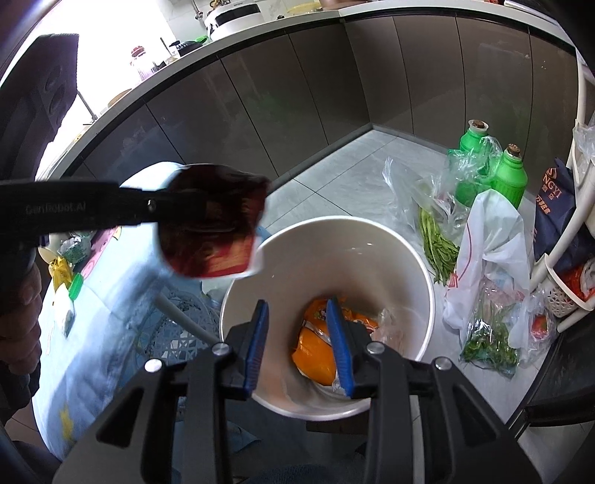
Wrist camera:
What depth does the camera see the spot at (158, 177) at (cm)? Answer in JSON.
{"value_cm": 27.2}
The spot at (353, 360) from the white bin at (327, 260), distance (cm)? Answer in JSON.
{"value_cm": 21.8}
Please determine how far apart the spot at (158, 177) and the spot at (319, 157) are. Use cm. Answer in JSON.
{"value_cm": 103.8}
